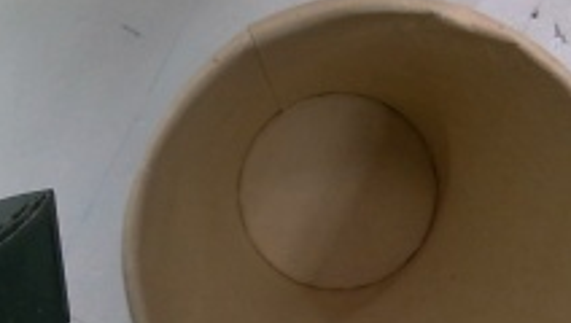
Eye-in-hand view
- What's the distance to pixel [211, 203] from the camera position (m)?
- Approximately 0.127 metres.
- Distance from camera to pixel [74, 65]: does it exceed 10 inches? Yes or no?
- No.
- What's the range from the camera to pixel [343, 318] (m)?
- Approximately 0.142 metres.
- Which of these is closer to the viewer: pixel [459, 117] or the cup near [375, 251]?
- Pixel [459, 117].
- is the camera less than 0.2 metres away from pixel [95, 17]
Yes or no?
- Yes.
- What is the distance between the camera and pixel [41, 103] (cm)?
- Approximately 16.0 centimetres.
